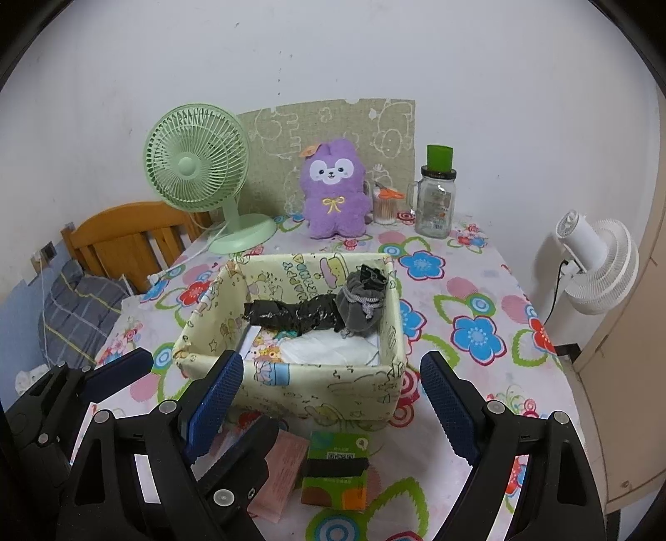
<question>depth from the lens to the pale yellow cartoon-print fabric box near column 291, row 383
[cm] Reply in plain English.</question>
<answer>Somewhere near 17.8 centimetres.</answer>
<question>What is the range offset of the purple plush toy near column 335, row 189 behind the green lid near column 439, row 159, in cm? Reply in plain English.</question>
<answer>Close to 7.8 centimetres.</answer>
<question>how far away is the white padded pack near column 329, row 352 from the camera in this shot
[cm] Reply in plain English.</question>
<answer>Close to 25.1 centimetres.</answer>
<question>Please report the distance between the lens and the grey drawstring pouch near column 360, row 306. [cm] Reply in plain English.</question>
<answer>24.8 centimetres.</answer>
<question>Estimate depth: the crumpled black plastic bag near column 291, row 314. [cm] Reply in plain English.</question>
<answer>Close to 26.7 centimetres.</answer>
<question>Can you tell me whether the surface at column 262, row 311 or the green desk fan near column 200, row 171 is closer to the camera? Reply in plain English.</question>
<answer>The surface at column 262, row 311 is closer.</answer>
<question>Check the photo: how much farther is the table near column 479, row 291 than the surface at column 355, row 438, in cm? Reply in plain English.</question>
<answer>Depth difference is 16.3 centimetres.</answer>
